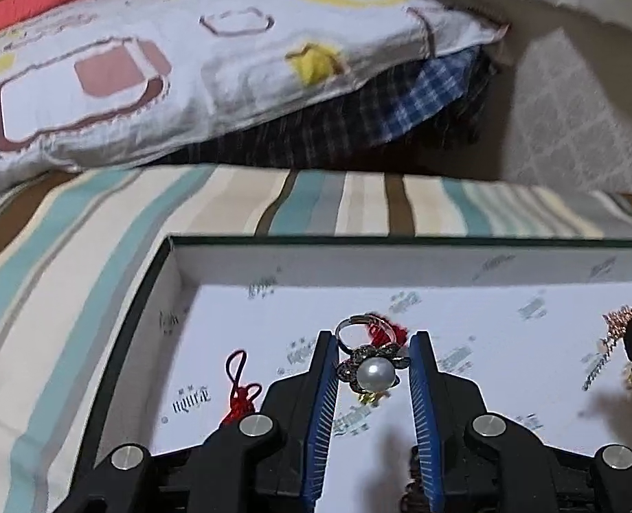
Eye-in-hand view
[request] What depth would a depth sensor at the camera report for the point at <564, 200>?
[reply] 0.319 m.
[request] Determine the distance from the point at <378, 199> to the point at <564, 200>.
[reply] 0.167 m.
[request] Between the point at <203, 176> and the point at <356, 140>, what's closest to the camera?
[reply] The point at <203, 176>.
